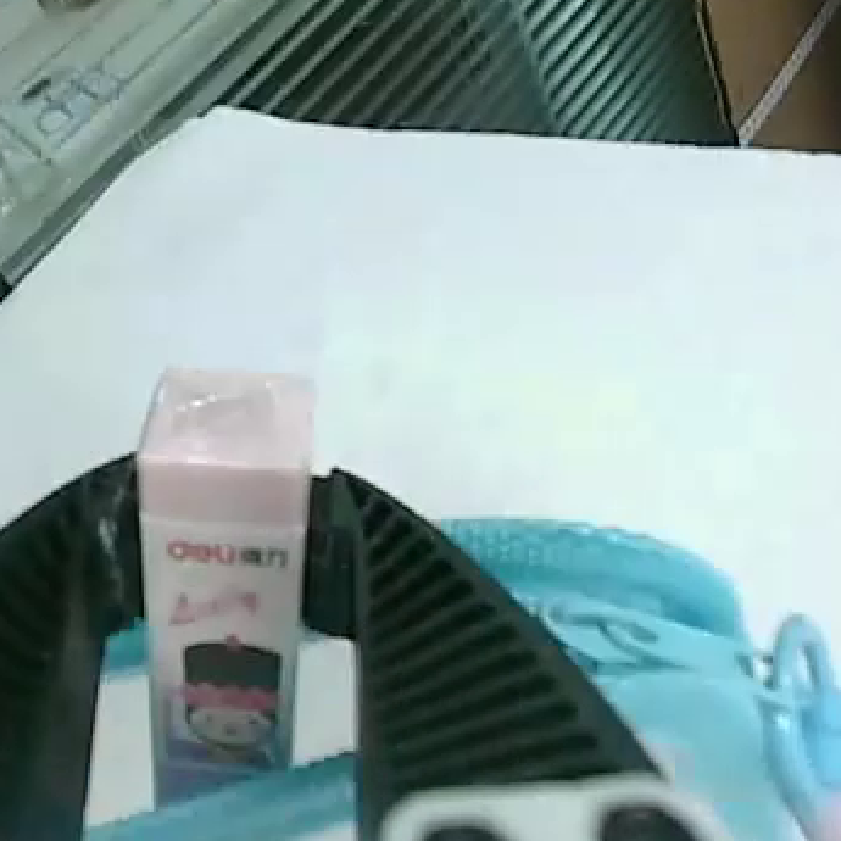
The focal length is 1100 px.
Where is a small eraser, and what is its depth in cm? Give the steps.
Pixel: (227, 564)
Endpoints: (142, 586), (300, 592)
Apparent span = √((300 − 142)² + (592 − 586)²) = 158 px
Actual span ≈ 1.9 cm
Distance = focal length × actual span ÷ apparent span = 1100 × 1.9 ÷ 158 = 13.2 cm
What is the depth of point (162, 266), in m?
0.547
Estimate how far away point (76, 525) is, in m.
0.122
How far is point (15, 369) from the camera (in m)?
0.540
